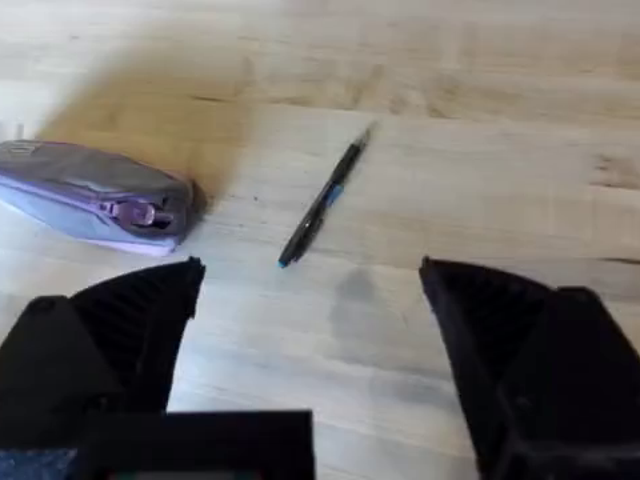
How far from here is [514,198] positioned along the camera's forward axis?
0.421m

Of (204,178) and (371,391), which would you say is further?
(204,178)

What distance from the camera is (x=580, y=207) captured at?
1.345 ft

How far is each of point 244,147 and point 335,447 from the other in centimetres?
28.9

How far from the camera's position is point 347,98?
0.459m

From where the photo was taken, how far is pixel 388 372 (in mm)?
427

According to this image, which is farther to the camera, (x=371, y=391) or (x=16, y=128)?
(x=16, y=128)

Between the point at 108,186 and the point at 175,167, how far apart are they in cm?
9.8

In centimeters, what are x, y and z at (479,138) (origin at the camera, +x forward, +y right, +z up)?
(43.2, 14.0, 9.0)

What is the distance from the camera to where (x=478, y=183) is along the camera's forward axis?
0.428m

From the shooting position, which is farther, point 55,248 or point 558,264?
point 55,248

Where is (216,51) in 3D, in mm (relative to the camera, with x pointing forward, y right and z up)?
(489, -105, 192)

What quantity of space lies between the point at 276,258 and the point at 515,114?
0.248m

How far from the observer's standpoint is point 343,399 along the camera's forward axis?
433 millimetres

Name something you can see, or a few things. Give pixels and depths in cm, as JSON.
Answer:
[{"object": "bag", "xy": [75, 195], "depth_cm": 39.6}, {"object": "black pen", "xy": [326, 199], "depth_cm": 44.7}]

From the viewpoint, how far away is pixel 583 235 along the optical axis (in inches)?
16.05

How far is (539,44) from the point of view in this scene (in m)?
0.431

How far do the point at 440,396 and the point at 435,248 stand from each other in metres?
0.126
